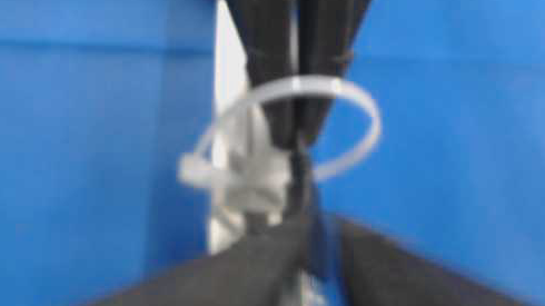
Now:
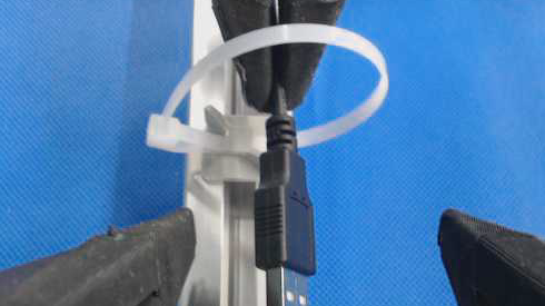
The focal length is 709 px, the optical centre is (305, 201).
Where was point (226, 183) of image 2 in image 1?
[245, 212]
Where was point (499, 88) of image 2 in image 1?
[481, 142]
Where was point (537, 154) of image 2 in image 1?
[515, 197]
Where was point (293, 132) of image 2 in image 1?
[309, 165]
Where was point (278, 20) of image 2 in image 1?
[297, 74]
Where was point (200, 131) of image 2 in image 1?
[224, 170]
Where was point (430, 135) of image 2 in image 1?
[421, 180]
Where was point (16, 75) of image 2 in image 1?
[61, 126]
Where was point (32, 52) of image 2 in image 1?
[76, 107]
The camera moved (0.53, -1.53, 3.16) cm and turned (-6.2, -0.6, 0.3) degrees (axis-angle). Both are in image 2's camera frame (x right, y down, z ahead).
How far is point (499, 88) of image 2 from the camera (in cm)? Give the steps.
In image 1: (481, 142)
Lens distortion: small
Without the rotation = (481, 142) rotated by (6.2, 0.6, -0.3) degrees = (491, 63)
Parallax in y = 63 - 88 = -25 px
Pixels from centre = 63 - 201 = -138 px
Depth = (focal length · move down - pixels from centre · move ahead) / parallax = (709 · (-1.53) - (-138) · 3.16) / (-25) = (-1084.77 - (-436.08)) / (-25) = -648.69 / (-25) = 25.9 cm
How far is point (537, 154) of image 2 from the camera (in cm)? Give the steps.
In image 1: (515, 197)
Lens distortion: small
Without the rotation = (515, 197) rotated by (6.2, 0.6, -0.3) degrees = (524, 119)
Parallax in y = 119 - 154 = -35 px
Pixels from centre = 119 - 201 = -82 px
Depth = (focal length · move down - pixels from centre · move ahead) / parallax = (709 · (-1.53) - (-82) · 3.16) / (-35) = (-1084.77 - (-259.12)) / (-35) = -825.65 / (-35) = 23.6 cm
